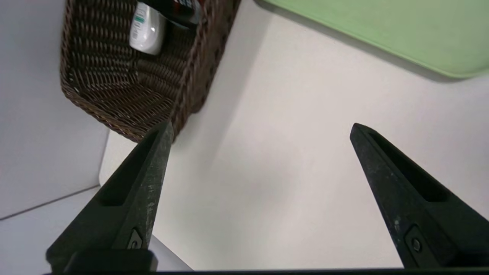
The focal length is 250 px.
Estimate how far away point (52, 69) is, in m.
0.323
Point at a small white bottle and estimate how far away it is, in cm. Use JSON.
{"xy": [146, 36], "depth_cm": 32.0}
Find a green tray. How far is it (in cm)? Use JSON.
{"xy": [430, 31], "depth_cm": 23.6}
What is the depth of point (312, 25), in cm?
28.4
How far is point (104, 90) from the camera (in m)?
0.341
